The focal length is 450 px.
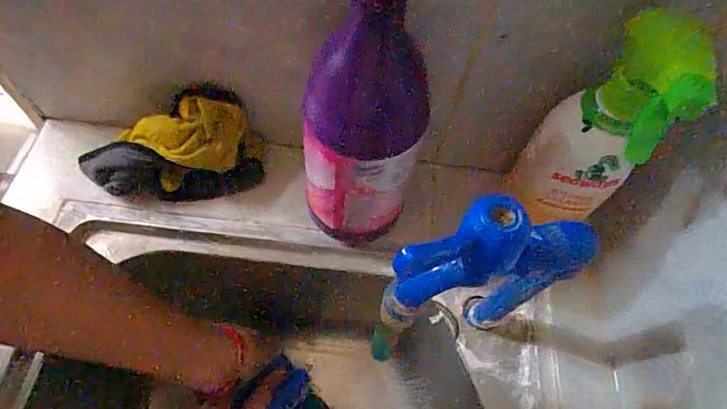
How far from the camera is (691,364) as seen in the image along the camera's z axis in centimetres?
29.7

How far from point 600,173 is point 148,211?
0.38 metres

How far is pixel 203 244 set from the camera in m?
0.43

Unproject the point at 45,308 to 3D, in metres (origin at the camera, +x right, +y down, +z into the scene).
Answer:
(-0.234, 0.077, 0.335)

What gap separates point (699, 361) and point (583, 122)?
169 mm

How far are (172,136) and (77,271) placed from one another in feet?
0.43

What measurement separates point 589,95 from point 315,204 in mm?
216

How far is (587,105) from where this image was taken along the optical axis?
29.2 centimetres

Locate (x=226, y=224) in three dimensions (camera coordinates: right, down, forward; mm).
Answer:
(-128, 19, 426)

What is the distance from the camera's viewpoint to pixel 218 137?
15.50 inches

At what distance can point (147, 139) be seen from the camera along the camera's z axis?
39.2 centimetres

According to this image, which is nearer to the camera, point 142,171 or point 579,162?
point 579,162

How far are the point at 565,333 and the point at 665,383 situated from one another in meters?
0.09

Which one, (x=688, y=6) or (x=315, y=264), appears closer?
(x=688, y=6)

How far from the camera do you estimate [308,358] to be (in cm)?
57.0

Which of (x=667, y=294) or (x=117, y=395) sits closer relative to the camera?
(x=667, y=294)

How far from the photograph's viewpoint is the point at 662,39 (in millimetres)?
247

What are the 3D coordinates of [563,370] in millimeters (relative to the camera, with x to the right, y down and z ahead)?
(169, 140, 384)

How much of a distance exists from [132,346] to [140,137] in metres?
0.18

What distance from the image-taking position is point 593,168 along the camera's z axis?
316 millimetres

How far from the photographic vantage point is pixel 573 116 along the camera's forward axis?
0.30 meters

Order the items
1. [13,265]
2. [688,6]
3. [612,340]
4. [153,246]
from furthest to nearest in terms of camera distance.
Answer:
[153,246] → [612,340] → [13,265] → [688,6]

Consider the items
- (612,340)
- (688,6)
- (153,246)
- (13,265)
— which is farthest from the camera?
(153,246)
